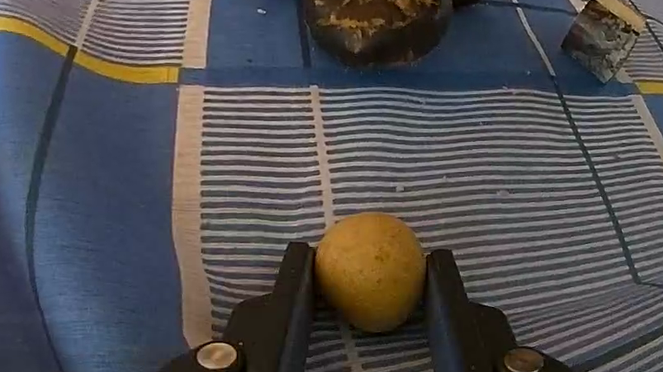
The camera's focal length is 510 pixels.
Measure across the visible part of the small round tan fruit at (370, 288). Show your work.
Real size ≈ 2.8 cm
Edge pixels: (370, 212), (370, 333)
Apparent size = 333 - 212 = 121 px
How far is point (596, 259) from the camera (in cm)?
14.2
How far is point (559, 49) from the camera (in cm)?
20.1
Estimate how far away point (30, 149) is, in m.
0.10
